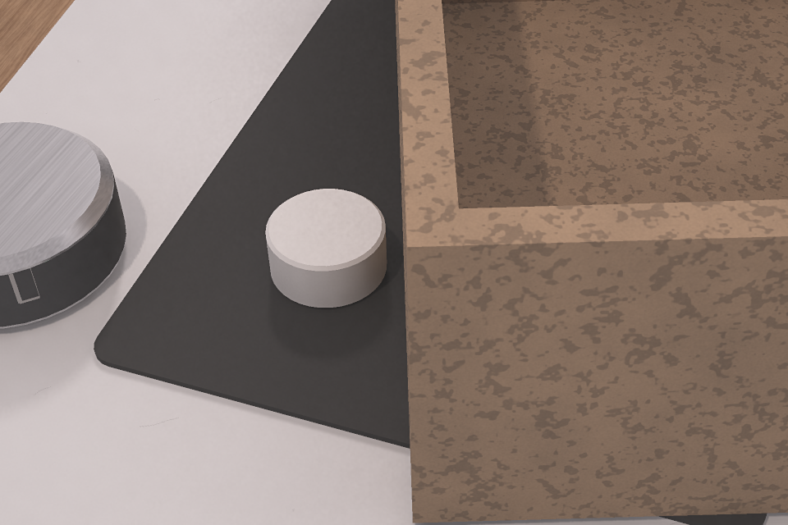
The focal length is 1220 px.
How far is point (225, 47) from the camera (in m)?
0.57
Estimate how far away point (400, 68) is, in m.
0.35
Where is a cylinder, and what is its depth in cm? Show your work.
Pixel: (327, 248)
Edges: (268, 250), (386, 245)
Size in pixels = sqrt((386 - 268)**2 + (250 - 245)**2) = 118 px
Physical size ~ 4.3 cm
Distance = focal length * physical size / size in pixels = 1220 * 4.3 / 118 = 44.5 cm
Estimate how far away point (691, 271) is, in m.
0.30
